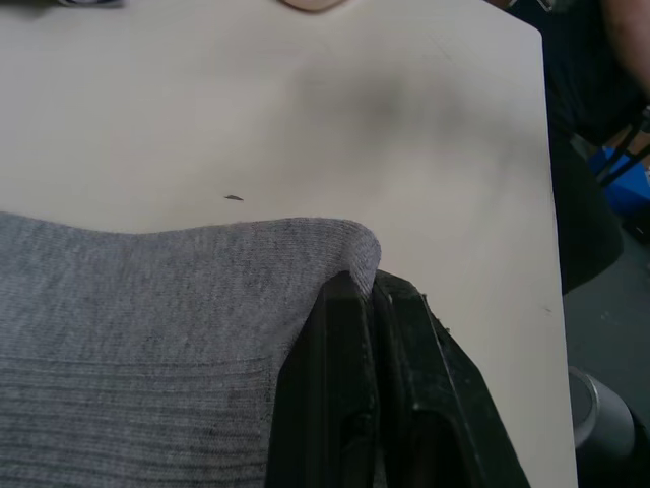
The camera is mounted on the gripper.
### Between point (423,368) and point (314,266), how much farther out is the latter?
3.6 cm.

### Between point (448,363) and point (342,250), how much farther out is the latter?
3.0 cm.

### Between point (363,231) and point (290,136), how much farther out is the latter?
10.9 cm.

